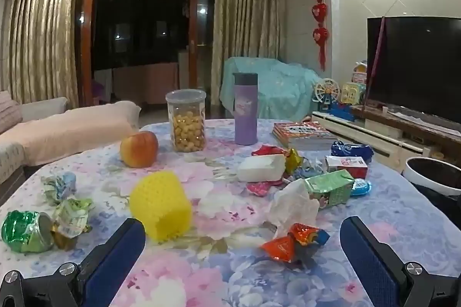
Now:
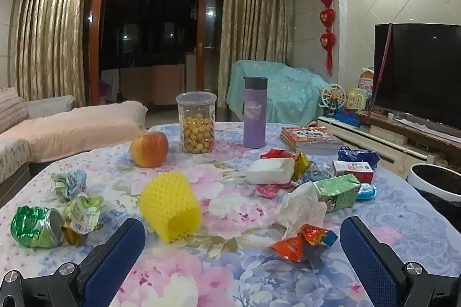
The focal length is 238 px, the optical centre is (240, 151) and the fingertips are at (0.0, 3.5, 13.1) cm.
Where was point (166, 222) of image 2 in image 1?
[156, 222]
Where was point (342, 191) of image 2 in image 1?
[335, 188]
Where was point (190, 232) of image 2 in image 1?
[180, 232]
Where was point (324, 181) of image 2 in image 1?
[316, 177]
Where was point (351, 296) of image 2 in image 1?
[345, 297]
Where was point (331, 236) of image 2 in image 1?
[323, 235]
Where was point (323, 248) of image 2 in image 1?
[315, 247]
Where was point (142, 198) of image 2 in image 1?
[132, 199]
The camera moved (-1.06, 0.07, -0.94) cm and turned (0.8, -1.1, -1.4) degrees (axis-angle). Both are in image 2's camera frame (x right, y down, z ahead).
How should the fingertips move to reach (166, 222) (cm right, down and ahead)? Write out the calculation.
In image 1: (156, 222)
Lens distortion: too large to triangulate
Estimated depth ≈ 26.0 cm
Right of the camera ≈ -8.7 cm
Down from the camera ≈ 8.3 cm
Offset = (right, down, depth) - fingertips = (-8.7, 8.3, 26.0) - (0.0, 3.5, 13.1) = (-8.7, 4.8, 12.9) cm
Would the fingertips close on that exact spot? no
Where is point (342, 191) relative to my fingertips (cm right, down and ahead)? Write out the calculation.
In image 1: (335, 188)
Lens distortion: small
Corrected for the turn = (335, 188) rotated by (-0.8, 1.1, 1.4) degrees = (340, 194)
Shift in y = 194 - 191 = 3 px, too small to triangulate
Estimated depth ≈ 34.2 cm
Right of the camera ≈ 15.9 cm
Down from the camera ≈ 6.3 cm
Offset = (right, down, depth) - fingertips = (15.9, 6.3, 34.2) - (0.0, 3.5, 13.1) = (15.9, 2.8, 21.1) cm
Would the fingertips close on that exact spot? no
